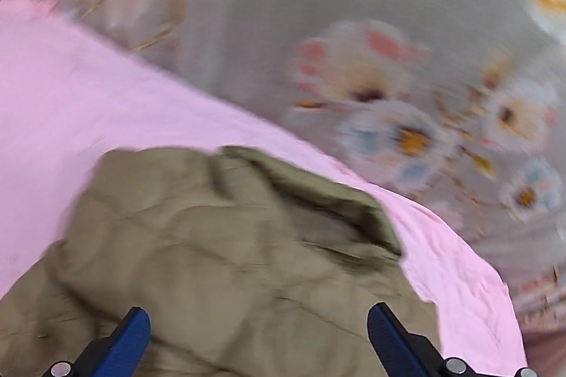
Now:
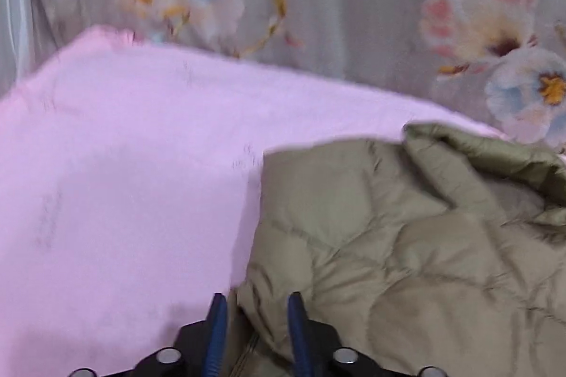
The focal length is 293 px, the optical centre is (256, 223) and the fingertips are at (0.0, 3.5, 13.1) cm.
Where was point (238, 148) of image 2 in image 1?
[90, 139]
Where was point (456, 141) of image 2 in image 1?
[266, 167]
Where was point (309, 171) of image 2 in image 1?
[131, 165]
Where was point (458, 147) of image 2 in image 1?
[268, 172]
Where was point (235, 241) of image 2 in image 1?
[63, 212]
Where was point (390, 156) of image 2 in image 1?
[203, 169]
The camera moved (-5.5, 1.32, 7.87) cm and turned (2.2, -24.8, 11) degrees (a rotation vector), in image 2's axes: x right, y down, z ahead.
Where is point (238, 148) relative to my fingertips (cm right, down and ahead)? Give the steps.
Match in image 1: (90, 139)
Lens distortion: too large to triangulate
Depth by eye ≈ 31.2 cm
Right of the camera ≈ -2.0 cm
Down from the camera ≈ -8.2 cm
Offset = (right, down, depth) - fingertips = (-2.0, -8.2, 31.2) - (0.0, 3.5, 13.1) = (-2.0, -11.7, 18.1) cm
If I closed now, would that point be between the fingertips? no
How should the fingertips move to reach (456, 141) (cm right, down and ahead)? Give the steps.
Match in image 1: (266, 167)
Lens distortion: too large to triangulate
Depth by eye ≈ 23.1 cm
Right of the camera ≈ 19.7 cm
Down from the camera ≈ -8.1 cm
Offset = (right, down, depth) - fingertips = (19.7, -8.1, 23.1) - (0.0, 3.5, 13.1) = (19.7, -11.6, 10.0) cm
If I closed now, would that point be between the fingertips? no
